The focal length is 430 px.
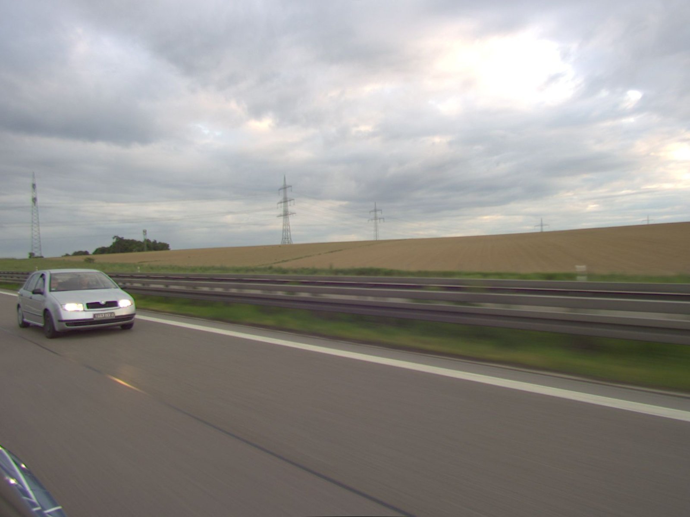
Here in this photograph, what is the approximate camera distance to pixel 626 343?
5.99m

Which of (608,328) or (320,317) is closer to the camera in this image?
(608,328)

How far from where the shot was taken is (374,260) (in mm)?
76993

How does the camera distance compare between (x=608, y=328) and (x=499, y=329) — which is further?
(x=499, y=329)

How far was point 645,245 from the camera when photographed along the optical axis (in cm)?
5895

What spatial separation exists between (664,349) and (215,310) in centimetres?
1074

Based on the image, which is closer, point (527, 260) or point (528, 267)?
point (528, 267)

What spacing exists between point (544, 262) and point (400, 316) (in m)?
47.6

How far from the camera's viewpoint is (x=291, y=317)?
10.6 metres

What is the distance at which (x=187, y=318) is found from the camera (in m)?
12.4

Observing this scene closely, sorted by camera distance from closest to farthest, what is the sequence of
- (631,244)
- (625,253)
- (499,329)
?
(499,329) → (625,253) → (631,244)

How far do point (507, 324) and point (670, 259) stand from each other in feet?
154

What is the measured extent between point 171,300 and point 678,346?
14.5 metres

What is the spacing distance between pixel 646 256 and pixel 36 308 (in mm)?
54564

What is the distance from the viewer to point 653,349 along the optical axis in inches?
235

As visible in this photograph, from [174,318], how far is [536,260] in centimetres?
4910

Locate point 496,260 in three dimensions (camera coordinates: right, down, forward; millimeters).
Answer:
(20233, 329, 56870)

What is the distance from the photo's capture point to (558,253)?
58.5 meters

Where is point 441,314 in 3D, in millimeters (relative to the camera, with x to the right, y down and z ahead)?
(1765, 990, 7809)

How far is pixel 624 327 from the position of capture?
5.77 metres

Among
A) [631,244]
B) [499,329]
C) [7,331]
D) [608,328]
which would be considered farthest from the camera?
[631,244]

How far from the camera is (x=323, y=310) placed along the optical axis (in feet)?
32.2

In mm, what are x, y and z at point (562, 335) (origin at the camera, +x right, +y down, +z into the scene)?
(3530, 1224, 6876)
